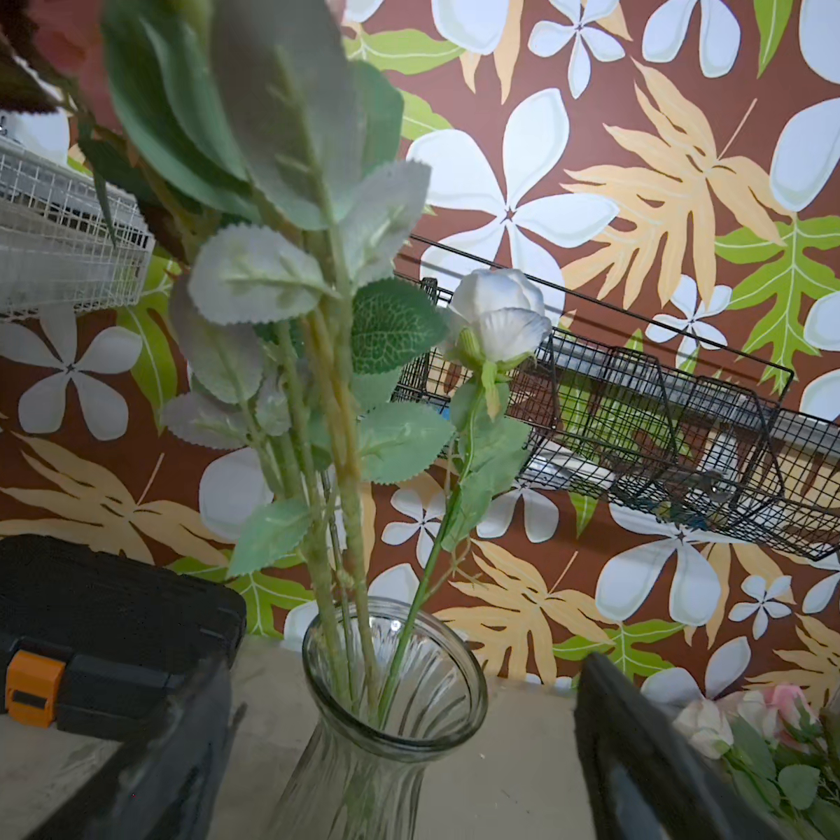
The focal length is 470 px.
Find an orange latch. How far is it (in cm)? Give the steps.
Location: (32, 672)
Endpoints: (24, 723), (38, 655)
Apparent span = √((38 − 24)² + (723 − 655)²) = 69 px
True span ≈ 5.5 cm
Depth = focal length × true span / apparent span = 470 × 5.5 / 69 = 37.5 cm
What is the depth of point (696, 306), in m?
0.536
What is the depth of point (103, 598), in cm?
42.2
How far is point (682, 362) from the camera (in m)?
0.551
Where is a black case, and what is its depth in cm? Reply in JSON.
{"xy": [97, 610], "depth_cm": 40.7}
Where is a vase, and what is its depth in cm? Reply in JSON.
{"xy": [349, 797], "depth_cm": 22.1}
